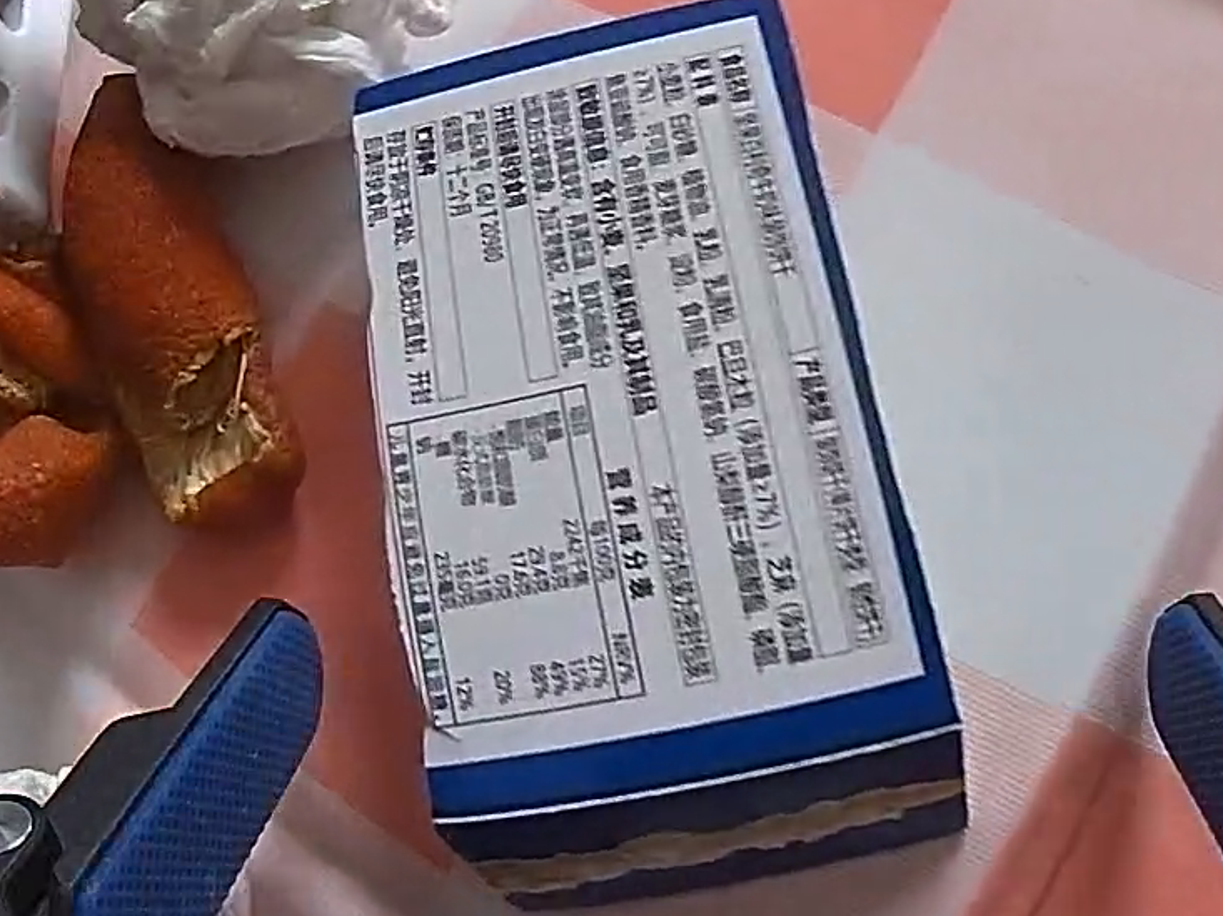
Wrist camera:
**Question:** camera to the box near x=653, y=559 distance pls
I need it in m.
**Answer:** Looks like 0.103 m.

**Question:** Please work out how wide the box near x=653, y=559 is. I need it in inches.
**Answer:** Just about 2.1 in.

